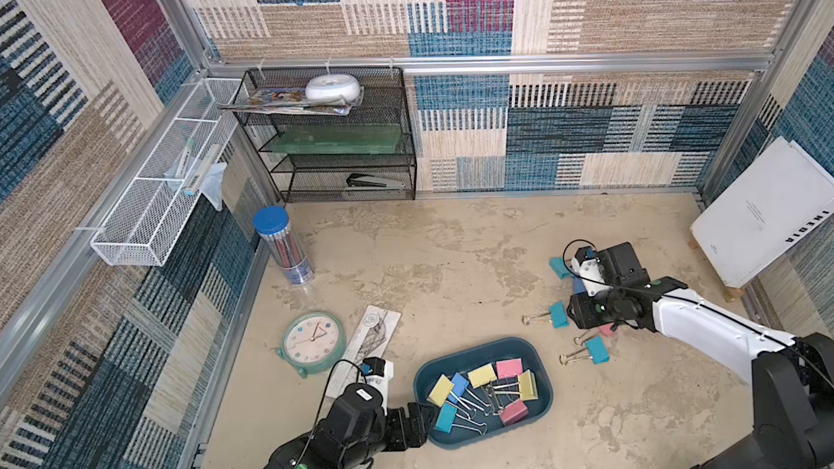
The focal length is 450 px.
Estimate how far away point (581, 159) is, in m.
1.20
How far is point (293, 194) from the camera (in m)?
1.14
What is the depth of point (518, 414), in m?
0.84
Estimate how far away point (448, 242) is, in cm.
113.4
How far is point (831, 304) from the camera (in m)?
0.85
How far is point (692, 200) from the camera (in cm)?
120.8
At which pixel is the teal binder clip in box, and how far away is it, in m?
(447, 413), 0.845 m
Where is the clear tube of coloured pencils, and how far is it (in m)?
(271, 223), 0.929 m
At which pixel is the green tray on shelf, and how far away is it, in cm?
(338, 140), 98.5 cm
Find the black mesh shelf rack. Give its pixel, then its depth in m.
(343, 134), 1.086 m
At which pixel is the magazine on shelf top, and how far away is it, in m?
(337, 98), 0.807 m
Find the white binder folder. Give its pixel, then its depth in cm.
(762, 211), 90.8 cm
